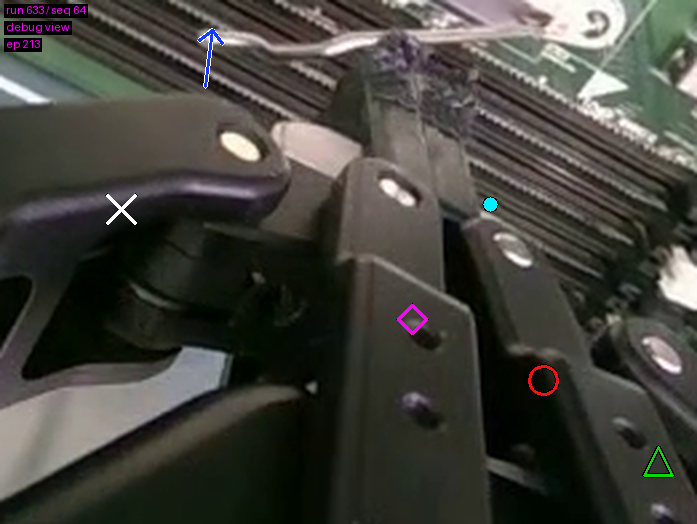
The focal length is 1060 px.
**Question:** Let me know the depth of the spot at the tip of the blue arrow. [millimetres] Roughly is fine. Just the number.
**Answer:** 193

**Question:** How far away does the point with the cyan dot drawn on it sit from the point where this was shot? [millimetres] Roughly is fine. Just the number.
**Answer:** 210

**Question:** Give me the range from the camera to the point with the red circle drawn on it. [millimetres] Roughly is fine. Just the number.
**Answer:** 100

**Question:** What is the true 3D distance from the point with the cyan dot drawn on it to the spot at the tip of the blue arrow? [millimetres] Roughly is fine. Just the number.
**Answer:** 64

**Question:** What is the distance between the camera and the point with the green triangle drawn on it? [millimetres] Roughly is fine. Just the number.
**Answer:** 93

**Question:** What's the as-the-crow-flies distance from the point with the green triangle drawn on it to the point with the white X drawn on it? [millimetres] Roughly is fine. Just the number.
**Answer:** 52

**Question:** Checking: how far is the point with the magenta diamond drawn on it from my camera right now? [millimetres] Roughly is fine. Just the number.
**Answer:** 95

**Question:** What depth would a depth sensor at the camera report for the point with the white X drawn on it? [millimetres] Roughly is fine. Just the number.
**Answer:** 97

